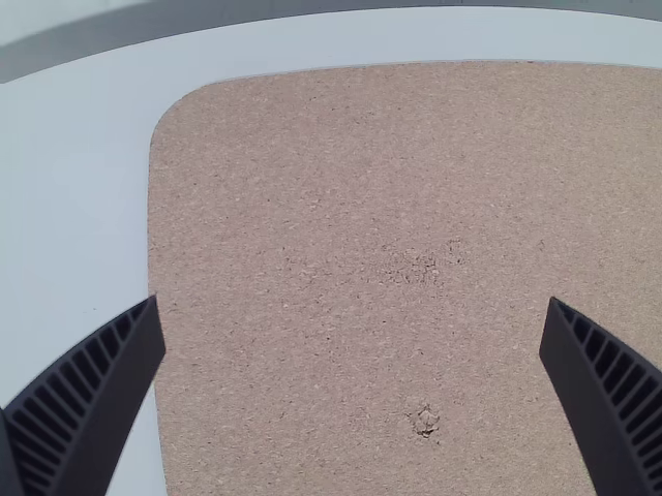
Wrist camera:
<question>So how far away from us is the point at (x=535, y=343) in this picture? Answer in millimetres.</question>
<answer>253 millimetres</answer>
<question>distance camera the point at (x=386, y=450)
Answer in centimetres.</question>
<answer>23.6 centimetres</answer>
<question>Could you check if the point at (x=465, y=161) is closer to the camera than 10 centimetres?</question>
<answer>no</answer>
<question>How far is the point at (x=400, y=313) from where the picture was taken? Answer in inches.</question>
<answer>10.0 inches</answer>
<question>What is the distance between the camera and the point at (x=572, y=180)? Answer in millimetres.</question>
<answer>280 millimetres</answer>
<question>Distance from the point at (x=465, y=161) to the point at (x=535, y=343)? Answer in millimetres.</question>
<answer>97 millimetres</answer>
